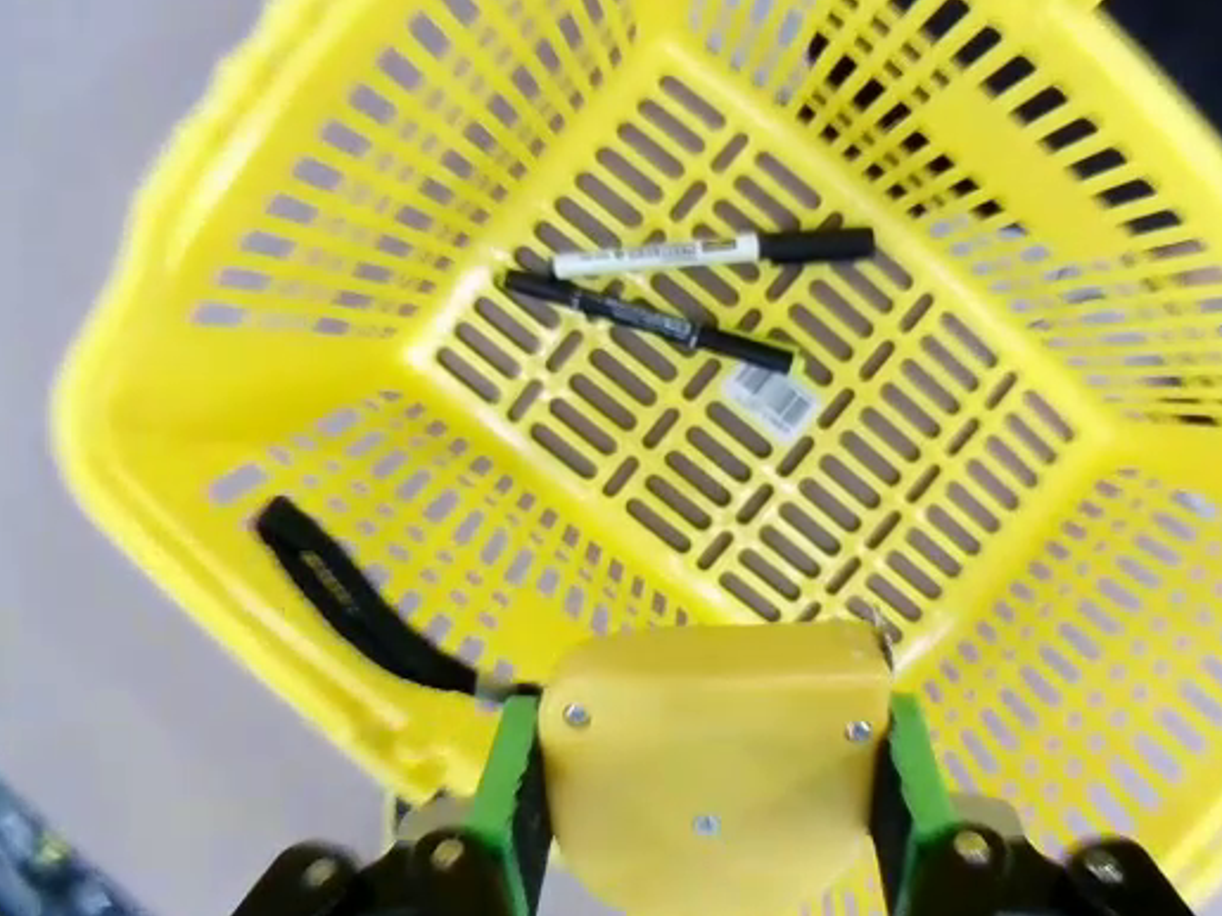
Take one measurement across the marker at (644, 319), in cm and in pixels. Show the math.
Physical size ≈ 12.7 cm
Edges: (501, 276), (790, 363)
Size in pixels = √((790 - 501)² + (363 - 276)²) = 302 px
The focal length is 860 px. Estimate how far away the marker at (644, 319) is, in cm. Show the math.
Depth = focal length × physical size / size in pixels = 860 × 12.7 / 302 = 36.2 cm
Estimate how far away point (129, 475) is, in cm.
18.8
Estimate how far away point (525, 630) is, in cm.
27.2
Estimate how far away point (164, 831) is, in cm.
41.1
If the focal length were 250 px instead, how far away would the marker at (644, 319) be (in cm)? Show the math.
Depth = focal length × physical size / size in pixels = 250 × 12.7 / 302 = 10.5 cm
